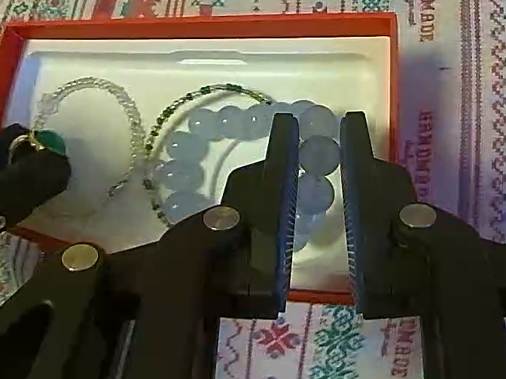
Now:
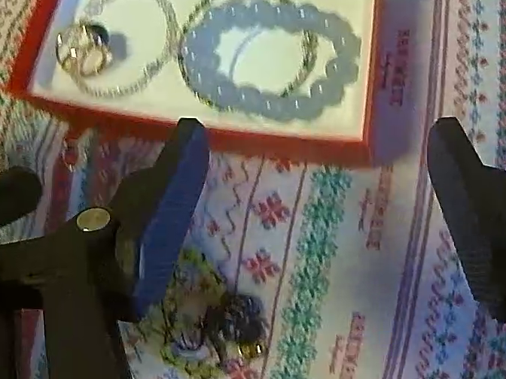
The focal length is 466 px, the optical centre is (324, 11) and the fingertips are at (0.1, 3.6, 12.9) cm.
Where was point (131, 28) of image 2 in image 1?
[90, 133]
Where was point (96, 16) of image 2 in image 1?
[51, 116]
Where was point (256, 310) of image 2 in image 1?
out of view
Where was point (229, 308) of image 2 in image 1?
out of view
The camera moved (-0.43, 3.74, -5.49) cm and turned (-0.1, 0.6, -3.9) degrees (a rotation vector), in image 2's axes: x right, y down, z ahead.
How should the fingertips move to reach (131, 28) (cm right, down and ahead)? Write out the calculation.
Match in image 1: (90, 133)
Lens distortion: too large to triangulate
Depth by eye ≈ 23.8 cm
Right of the camera ≈ -10.5 cm
Down from the camera ≈ 0.9 cm
Offset = (right, down, depth) - fingertips = (-10.5, 0.9, 23.8) - (0.1, 3.6, 12.9) = (-10.6, -2.7, 10.9) cm
Would closing now pinch that exact spot? no
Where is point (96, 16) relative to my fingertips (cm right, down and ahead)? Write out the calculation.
Match in image 1: (51, 116)
Lens distortion: too large to triangulate
Depth by eye ≈ 24.6 cm
Right of the camera ≈ -13.1 cm
Down from the camera ≈ 0.3 cm
Offset = (right, down, depth) - fingertips = (-13.1, 0.3, 24.6) - (0.1, 3.6, 12.9) = (-13.2, -3.3, 11.7) cm
Would closing now pinch that exact spot? no
